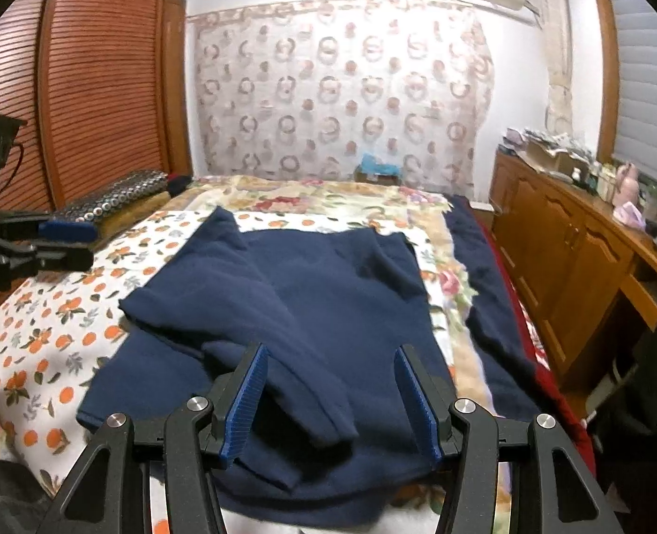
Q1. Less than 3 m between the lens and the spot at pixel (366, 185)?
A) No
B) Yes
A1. B)

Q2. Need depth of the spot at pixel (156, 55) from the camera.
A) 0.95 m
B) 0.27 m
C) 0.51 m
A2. A)

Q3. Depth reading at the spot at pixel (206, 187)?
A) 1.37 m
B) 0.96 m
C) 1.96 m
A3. A)

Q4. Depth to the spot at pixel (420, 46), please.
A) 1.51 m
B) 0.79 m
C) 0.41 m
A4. A)

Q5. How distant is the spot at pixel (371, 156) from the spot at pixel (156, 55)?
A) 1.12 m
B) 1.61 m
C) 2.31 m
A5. B)

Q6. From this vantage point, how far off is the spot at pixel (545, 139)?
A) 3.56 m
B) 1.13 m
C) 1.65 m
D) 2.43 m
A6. B)

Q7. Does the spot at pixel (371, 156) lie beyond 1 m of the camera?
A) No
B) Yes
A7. B)

